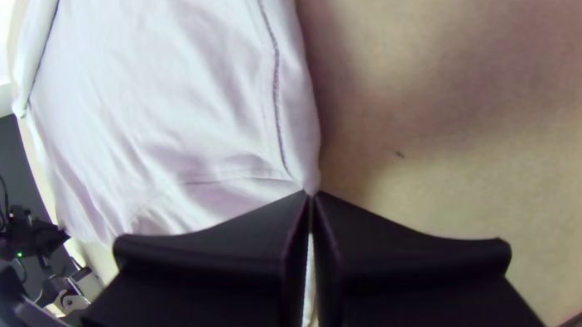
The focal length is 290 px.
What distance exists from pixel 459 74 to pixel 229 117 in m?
0.095

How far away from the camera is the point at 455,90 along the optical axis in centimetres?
8.6

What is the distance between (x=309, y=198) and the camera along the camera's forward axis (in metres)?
0.106

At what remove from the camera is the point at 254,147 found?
124 millimetres

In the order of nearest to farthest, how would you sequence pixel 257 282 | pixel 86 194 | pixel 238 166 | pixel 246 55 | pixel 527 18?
pixel 257 282 → pixel 527 18 → pixel 246 55 → pixel 238 166 → pixel 86 194

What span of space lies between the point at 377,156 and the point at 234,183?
0.226 ft

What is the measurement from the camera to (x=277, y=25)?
0.318ft

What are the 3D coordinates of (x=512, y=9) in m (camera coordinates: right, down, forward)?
(0.076, -0.050, 0.064)

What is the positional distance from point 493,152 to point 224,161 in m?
0.119

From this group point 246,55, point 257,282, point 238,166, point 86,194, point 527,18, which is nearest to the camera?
point 257,282

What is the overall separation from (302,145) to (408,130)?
4.1cm

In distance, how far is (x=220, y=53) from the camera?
0.376 ft

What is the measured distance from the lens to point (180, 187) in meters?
0.158

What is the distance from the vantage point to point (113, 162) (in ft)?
0.652

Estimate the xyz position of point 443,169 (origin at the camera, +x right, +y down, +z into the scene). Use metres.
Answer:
(0.059, 0.004, 0.100)

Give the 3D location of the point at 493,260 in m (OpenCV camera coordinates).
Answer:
(0.033, 0.018, 0.037)

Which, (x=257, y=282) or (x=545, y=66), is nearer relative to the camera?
(x=257, y=282)

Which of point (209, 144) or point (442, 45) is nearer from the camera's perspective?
point (442, 45)

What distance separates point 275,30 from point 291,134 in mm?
41

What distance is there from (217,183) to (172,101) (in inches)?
1.95

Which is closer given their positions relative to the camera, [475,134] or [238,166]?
[475,134]

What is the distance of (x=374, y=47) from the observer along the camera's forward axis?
94mm

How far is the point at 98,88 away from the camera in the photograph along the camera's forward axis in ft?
0.583
